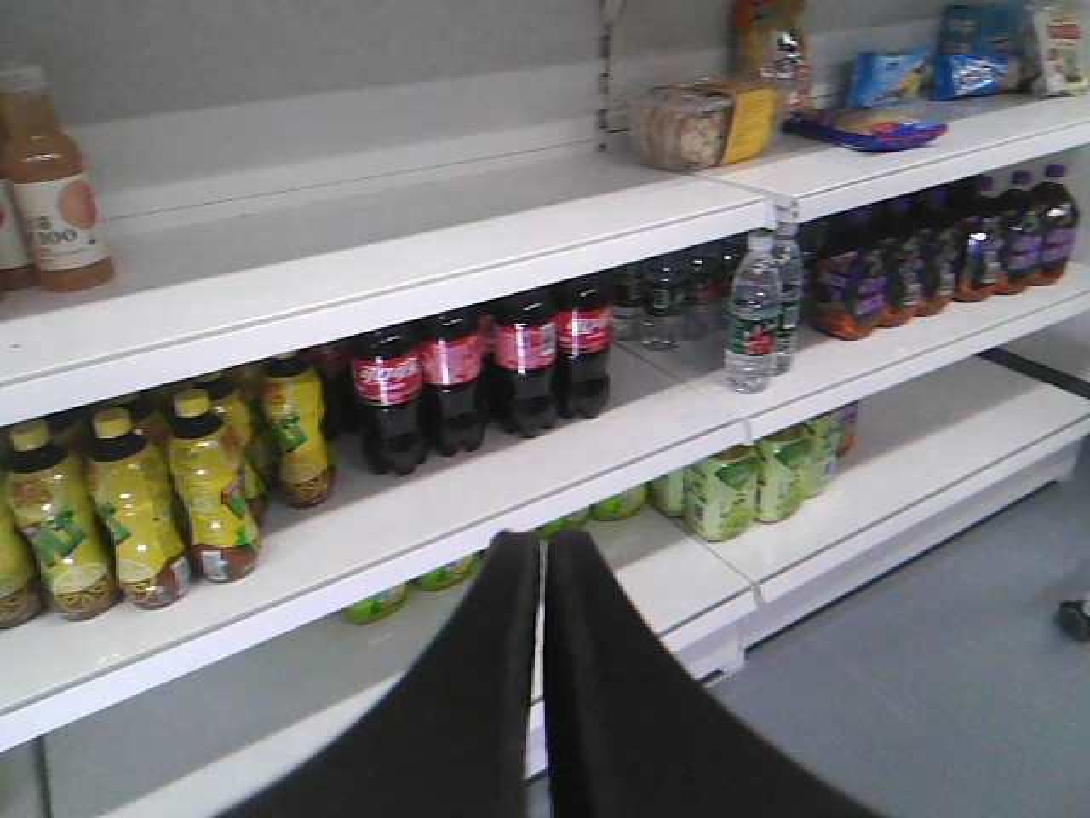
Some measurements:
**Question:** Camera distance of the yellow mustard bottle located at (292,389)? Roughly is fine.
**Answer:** Approximately 899 mm

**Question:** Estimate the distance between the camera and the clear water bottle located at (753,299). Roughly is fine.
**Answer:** Approximately 1117 mm

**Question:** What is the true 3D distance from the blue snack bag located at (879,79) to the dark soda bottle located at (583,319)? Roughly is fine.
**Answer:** Approximately 736 mm

